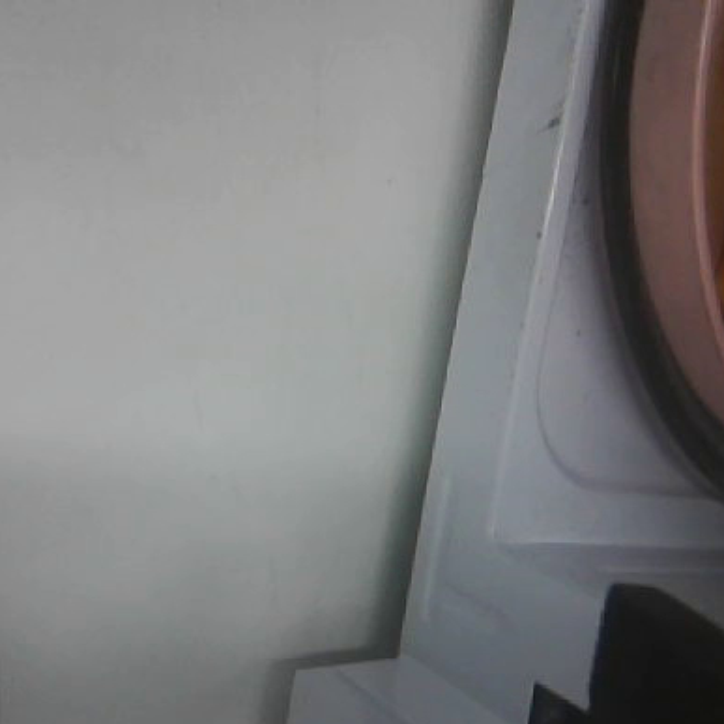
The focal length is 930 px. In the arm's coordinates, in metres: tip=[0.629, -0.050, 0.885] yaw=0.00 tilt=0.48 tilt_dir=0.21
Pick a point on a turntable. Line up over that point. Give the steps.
Turntable: pixel (642, 358)
Going straight down, the gripper lands at: (48, 413)
Gap right in the image ~ 0.155 m
Gap up in the image ~ 0.008 m
Image right, in the arm's axes = (cos(yaw), sin(yaw)) = (cos(0.00), sin(0.00)) = (1.000, 0.000)
Image up, in the arm's axes = (-sin(yaw), cos(yaw)) = (0.000, 1.000)
Move = gap right * image right + gap up * image up = 0.155 * (1.000, 0.000) + 0.008 * (0.000, 1.000) = (0.155, 0.008) m
Goal = tip + move = (0.629, -0.050) + (0.155, 0.008) = (0.784, -0.042) m
Length of the move = sqrt(0.155**2 + 0.008**2) = 0.155 m
Lined up already (within 0.02 m)? 0.155 >= 0.02, so no
